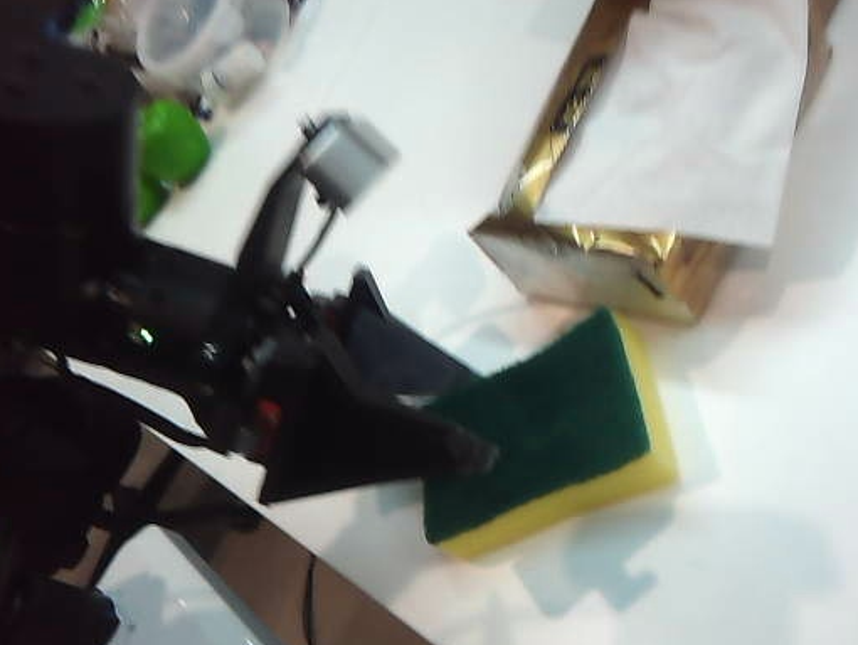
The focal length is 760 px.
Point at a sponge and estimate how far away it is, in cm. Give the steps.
Location: (574, 420)
Edges: (507, 369), (563, 518)
Apparent span = √((563 - 507)² + (518 - 369)²) = 159 px
Real span ≈ 6.7 cm
Distance = focal length · real span / apparent span = 760 · 6.7 / 159 = 32.0 cm
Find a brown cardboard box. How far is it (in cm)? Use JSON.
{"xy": [663, 273], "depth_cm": 28.1}
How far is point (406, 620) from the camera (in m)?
0.346
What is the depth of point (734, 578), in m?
0.255
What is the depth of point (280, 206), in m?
0.269
